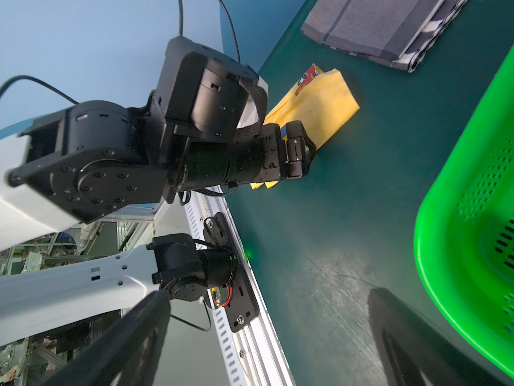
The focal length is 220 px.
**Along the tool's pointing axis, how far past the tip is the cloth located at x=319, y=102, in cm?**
28.1 centimeters

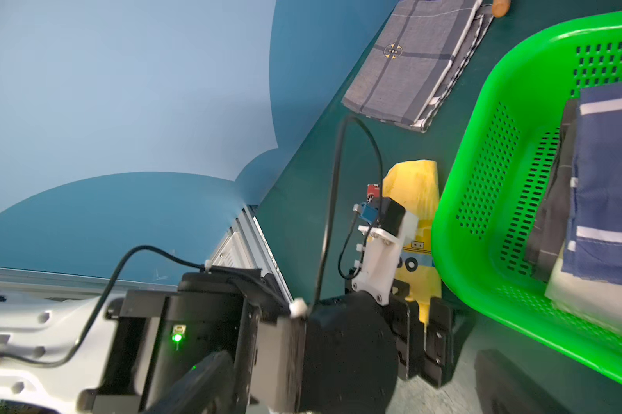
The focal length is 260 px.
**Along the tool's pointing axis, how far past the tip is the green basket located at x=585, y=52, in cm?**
22.8 centimeters

